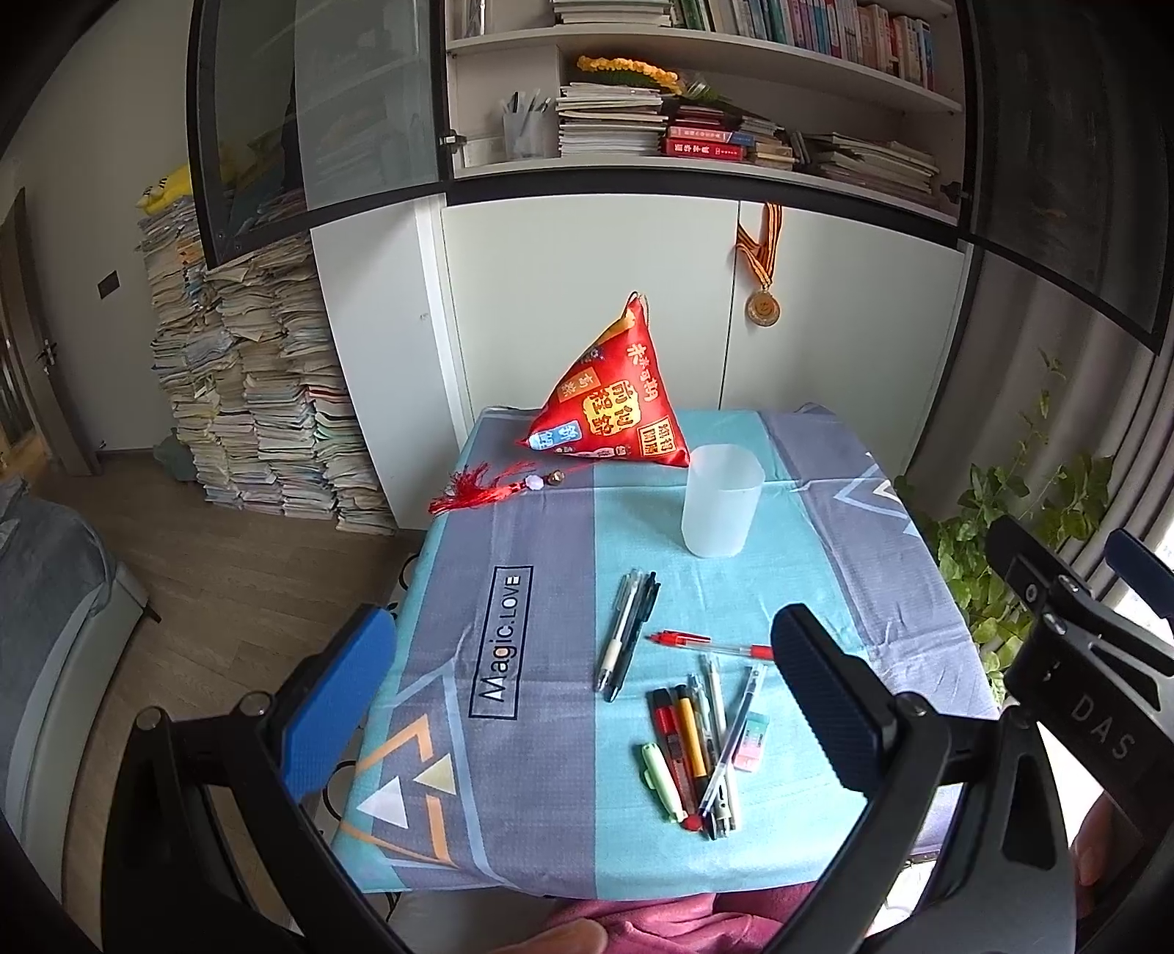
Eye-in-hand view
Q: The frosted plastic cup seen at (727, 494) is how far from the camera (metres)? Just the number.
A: 0.388
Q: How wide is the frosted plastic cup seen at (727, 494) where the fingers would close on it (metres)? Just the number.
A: 0.069
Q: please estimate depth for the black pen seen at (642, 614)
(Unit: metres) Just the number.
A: 0.393
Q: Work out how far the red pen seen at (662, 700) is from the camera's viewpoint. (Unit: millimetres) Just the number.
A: 326
